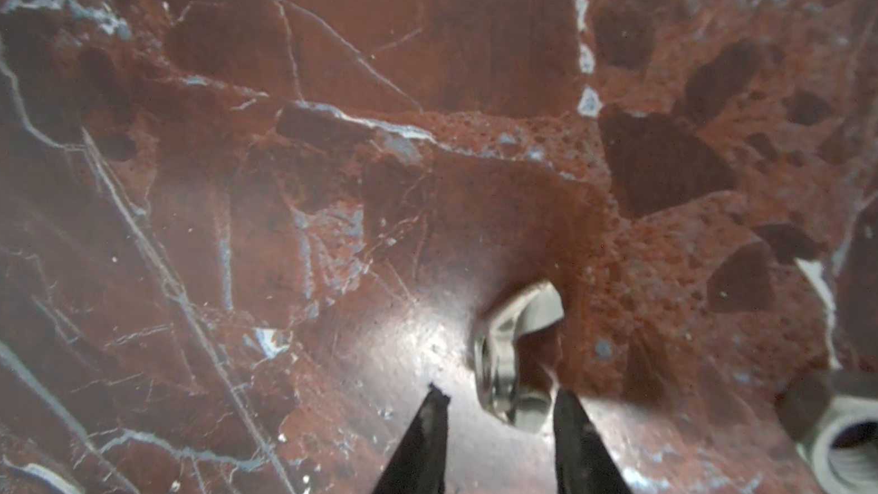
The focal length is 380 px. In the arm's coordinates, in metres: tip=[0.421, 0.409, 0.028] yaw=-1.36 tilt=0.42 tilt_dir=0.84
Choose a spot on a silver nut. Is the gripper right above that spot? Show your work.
Silver nut: pixel (868, 446)
Where the gripper would land: (497, 395)
Offset right in the image ≈ 0.085 m
Offset up in the image ≈ -0.002 m
Image right, in the arm's axes = (cos(yaw), sin(yaw)) = (cos(-1.36), sin(-1.36)) = (0.209, -0.978)
Image up, in the arm's axes = (-sin(yaw), cos(yaw)) = (0.978, 0.209)
Move = offset right * image right + offset up * image up = 0.085 * (0.209, -0.978) + (-0.002) * (0.978, 0.209) = (0.016, -0.084) m
Target = tip + move = (0.421, 0.409) + (0.016, -0.084) = (0.437, 0.325) m
Distance to move = sqrt(0.016^2 + (-0.084)^2) = 0.086 m
Lined up (within 0.02 m)? 0.086 >= 0.02, so no
